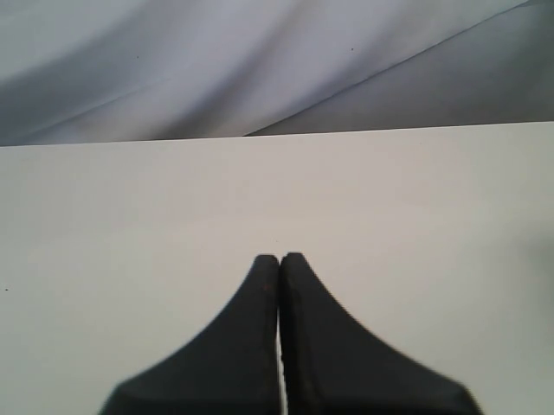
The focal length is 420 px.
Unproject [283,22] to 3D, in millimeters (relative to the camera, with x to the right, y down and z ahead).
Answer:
(16, -324, 833)

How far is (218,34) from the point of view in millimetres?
842

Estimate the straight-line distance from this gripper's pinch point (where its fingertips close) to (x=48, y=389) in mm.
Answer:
281

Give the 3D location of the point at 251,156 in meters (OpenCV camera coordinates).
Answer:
(-0.035, -0.046, 0.619)

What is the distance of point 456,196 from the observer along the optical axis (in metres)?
0.499

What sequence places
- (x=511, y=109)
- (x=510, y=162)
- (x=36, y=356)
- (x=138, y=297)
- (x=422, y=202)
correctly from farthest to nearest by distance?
1. (x=511, y=109)
2. (x=510, y=162)
3. (x=422, y=202)
4. (x=138, y=297)
5. (x=36, y=356)

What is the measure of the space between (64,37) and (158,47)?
0.181 metres

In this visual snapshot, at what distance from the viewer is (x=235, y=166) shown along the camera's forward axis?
0.595 meters

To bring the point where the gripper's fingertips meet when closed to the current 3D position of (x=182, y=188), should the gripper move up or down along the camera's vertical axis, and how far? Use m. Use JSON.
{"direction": "up", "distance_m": 0.031}

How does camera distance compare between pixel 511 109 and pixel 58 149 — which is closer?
pixel 58 149

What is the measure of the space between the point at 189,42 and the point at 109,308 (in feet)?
2.022

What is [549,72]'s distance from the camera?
90.7 cm

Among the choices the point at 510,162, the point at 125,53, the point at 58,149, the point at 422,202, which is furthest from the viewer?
the point at 125,53

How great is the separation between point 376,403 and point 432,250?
398mm

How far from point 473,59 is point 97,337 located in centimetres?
86.5

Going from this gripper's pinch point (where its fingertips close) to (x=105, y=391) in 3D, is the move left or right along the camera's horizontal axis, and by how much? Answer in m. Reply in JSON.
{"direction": "left", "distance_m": 0.124}

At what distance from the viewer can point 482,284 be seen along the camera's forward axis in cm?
37.8

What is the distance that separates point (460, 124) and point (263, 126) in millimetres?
446

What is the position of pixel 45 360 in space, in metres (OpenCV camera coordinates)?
(-0.179, 0.134, 0.335)

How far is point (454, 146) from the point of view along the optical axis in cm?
61.1

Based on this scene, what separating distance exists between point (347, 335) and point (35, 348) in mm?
355

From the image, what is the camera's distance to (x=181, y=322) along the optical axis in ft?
1.182

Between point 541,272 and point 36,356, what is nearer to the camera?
point 36,356

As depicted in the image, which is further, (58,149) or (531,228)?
(58,149)

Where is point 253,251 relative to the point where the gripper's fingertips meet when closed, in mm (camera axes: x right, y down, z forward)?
(-24, 32, 315)

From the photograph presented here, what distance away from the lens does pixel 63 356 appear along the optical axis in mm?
338

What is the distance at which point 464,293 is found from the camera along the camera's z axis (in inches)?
14.59
